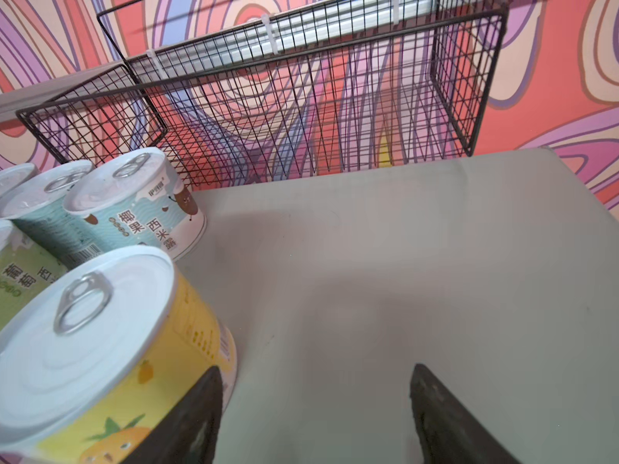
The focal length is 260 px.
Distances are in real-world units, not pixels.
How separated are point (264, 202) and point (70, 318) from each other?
6.03 inches

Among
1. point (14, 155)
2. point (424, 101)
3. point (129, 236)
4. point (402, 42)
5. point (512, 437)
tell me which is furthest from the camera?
point (14, 155)

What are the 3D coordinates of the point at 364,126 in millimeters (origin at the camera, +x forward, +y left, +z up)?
(387, -82, 148)

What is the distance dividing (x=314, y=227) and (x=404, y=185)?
0.261 ft

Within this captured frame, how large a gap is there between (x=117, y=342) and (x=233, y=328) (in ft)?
0.233

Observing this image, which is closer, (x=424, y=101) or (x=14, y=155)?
(x=424, y=101)

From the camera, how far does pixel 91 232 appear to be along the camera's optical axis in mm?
185

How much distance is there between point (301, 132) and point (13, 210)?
0.323 metres

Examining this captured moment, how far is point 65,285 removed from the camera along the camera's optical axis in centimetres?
12.2

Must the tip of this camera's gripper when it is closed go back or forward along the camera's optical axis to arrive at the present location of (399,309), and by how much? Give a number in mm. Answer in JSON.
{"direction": "forward", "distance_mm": 45}

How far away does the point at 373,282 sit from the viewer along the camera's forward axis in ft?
0.507

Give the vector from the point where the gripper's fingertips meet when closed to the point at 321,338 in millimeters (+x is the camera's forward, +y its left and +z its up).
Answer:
(44, -7, -3)

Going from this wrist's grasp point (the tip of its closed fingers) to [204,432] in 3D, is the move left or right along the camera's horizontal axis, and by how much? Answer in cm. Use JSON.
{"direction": "left", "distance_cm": 3.1}

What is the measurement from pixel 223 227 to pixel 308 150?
244 mm

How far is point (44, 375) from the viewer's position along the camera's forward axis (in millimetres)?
89

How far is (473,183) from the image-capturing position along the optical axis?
7.45 inches

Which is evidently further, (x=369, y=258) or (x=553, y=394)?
(x=369, y=258)

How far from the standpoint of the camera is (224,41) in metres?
0.295

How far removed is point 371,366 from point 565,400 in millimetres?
74

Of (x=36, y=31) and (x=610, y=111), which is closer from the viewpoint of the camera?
(x=610, y=111)

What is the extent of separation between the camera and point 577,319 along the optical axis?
0.381 ft

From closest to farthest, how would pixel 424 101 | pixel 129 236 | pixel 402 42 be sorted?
pixel 129 236
pixel 402 42
pixel 424 101

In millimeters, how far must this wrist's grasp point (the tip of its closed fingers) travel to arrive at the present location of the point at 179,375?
51

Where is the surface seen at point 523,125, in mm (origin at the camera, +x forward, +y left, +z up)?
(355, -295, 137)

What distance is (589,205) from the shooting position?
0.506ft

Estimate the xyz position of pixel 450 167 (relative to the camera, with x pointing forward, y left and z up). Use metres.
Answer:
(0.207, -0.113, 0.049)

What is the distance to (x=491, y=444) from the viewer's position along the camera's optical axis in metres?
0.060
